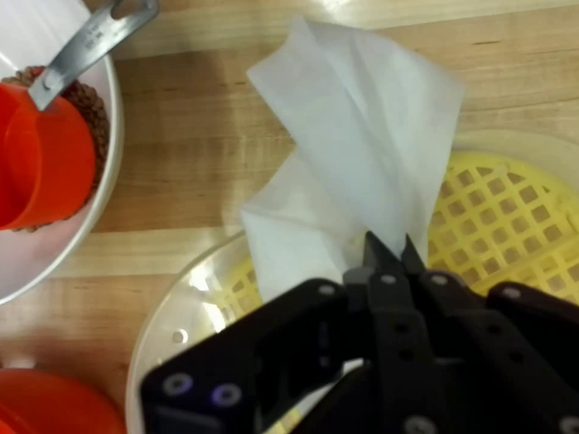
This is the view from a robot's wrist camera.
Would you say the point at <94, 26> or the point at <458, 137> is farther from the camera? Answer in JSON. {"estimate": "point at <458, 137>"}
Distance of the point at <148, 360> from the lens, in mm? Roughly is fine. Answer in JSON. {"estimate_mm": 262}
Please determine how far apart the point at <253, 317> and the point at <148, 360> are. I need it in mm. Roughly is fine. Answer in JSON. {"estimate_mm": 182}
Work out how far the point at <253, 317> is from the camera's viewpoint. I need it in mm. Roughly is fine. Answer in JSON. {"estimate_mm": 107}
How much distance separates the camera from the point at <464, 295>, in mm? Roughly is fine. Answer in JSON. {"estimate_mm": 116}
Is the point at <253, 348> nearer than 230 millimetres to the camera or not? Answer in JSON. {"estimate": true}
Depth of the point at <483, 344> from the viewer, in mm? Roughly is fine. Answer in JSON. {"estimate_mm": 86}
